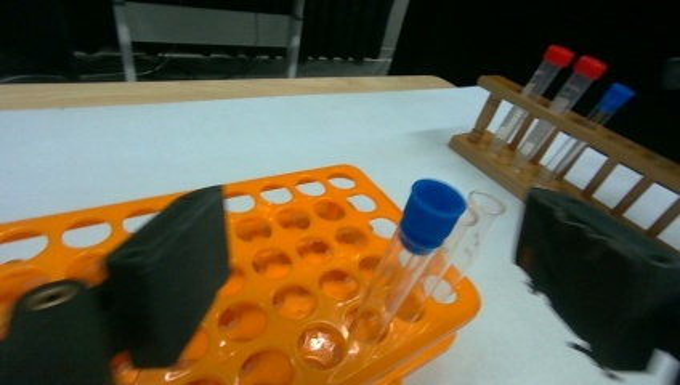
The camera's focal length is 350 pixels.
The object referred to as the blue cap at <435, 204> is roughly 0.022 m long.
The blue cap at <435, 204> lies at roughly 0.103 m from the camera.
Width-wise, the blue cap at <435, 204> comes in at 0.014 m.
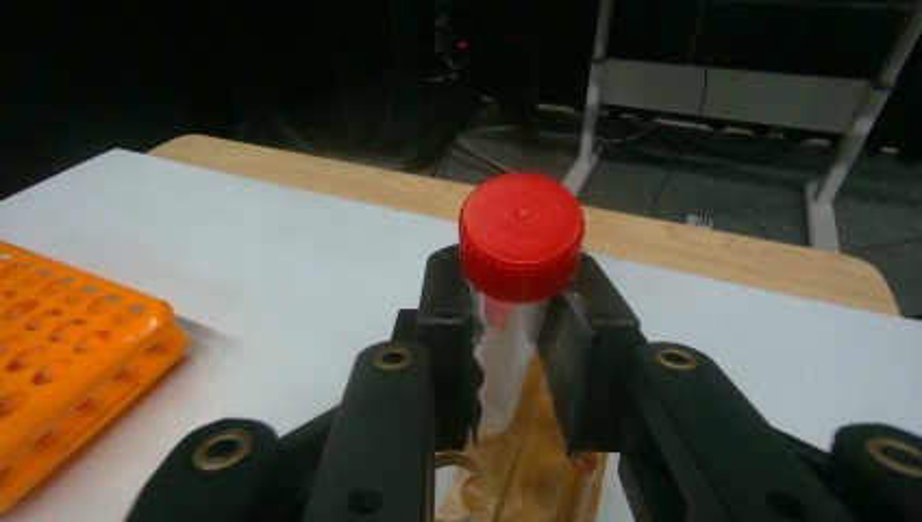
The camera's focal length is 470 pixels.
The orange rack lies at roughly 0.268 m from the camera.
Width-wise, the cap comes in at 0.017 m.
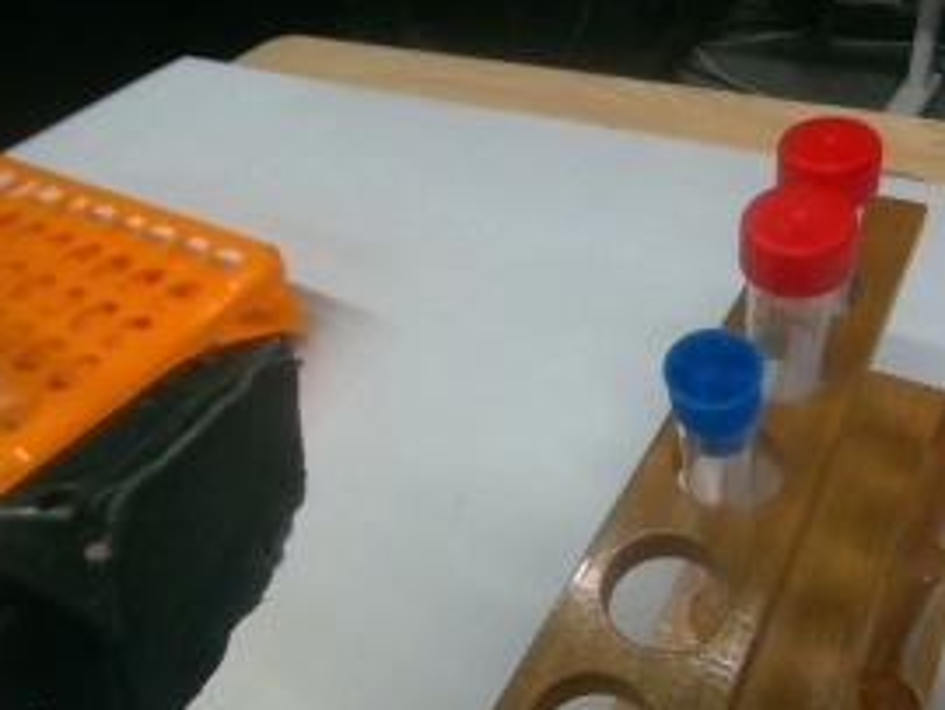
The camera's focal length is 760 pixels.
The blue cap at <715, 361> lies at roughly 0.126 m from the camera.
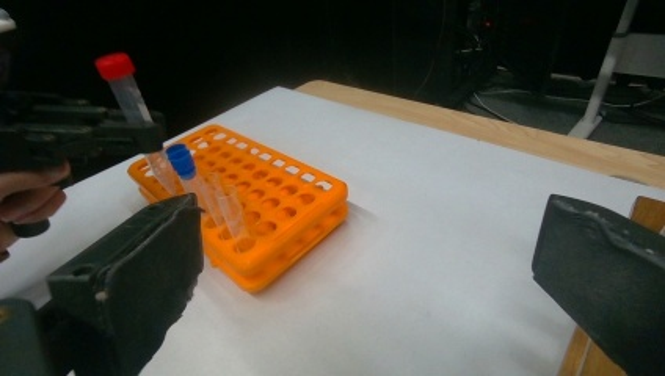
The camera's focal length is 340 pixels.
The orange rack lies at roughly 0.308 m from the camera.
